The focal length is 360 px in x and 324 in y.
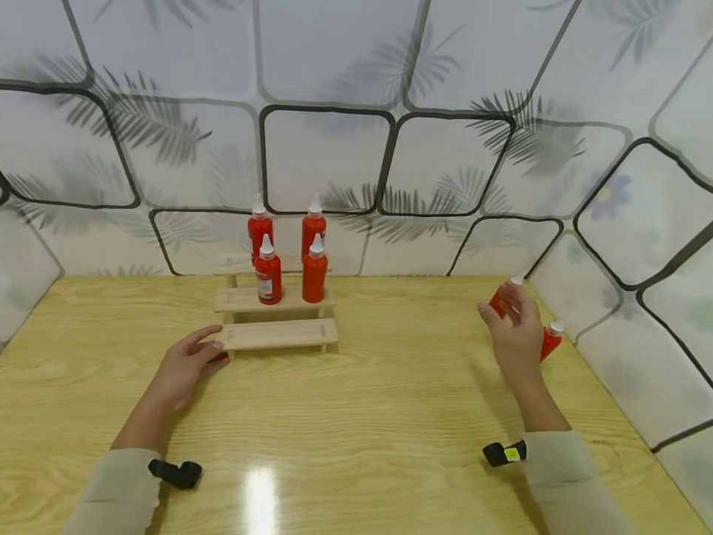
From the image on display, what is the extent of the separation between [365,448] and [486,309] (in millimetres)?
275

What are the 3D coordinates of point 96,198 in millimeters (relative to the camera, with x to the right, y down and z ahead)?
(-406, -119, 533)

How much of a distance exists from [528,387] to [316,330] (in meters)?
0.32

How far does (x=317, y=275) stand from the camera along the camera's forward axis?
55.8 centimetres

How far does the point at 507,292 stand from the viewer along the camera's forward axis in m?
0.55

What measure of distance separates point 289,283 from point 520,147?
1.469ft

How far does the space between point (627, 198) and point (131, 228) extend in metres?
0.81

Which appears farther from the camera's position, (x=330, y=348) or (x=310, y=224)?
(x=330, y=348)

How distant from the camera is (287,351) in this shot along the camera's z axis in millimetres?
602

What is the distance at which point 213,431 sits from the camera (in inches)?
19.20

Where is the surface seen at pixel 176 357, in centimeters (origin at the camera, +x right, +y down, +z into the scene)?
(-25.6, 14.2, 49.2)

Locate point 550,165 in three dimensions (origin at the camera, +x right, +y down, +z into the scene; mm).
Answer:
(325, -192, 621)

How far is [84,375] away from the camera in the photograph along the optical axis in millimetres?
516

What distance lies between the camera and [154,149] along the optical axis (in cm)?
49.2

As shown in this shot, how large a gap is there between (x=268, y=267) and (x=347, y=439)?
0.30m

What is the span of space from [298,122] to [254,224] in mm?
175

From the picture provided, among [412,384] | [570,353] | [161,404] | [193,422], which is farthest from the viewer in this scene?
[570,353]

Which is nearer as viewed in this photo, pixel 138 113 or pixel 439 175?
pixel 138 113

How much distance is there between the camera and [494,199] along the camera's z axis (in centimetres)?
66.3

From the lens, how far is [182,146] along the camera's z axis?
496mm

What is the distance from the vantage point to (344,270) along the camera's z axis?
0.74 metres

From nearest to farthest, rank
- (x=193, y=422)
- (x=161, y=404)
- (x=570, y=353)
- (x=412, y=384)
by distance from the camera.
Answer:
(x=161, y=404) → (x=193, y=422) → (x=412, y=384) → (x=570, y=353)

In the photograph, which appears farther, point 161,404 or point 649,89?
point 649,89
